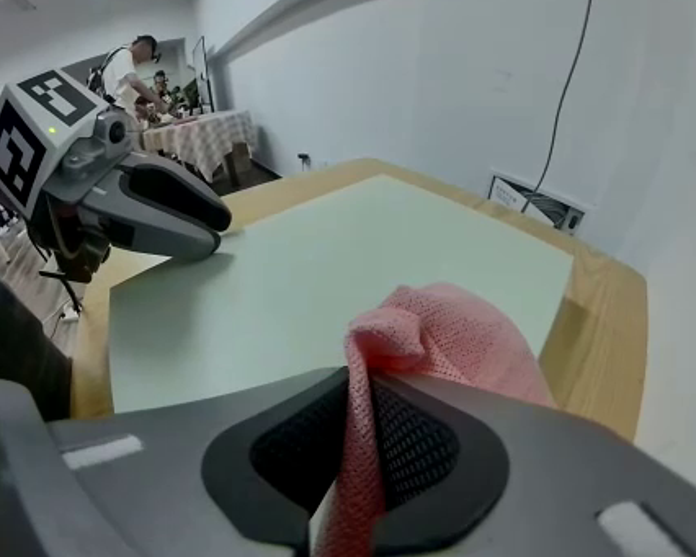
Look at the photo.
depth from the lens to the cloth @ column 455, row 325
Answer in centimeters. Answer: 11.9 centimeters
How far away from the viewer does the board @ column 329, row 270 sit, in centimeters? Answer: 17.3 centimeters
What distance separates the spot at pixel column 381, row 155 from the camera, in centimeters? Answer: 111.1 centimeters
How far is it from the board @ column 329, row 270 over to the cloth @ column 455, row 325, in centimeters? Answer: 9.2 centimeters
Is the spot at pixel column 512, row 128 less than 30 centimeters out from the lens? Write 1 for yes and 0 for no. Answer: 0
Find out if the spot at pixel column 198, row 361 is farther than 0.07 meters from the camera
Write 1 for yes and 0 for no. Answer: 1
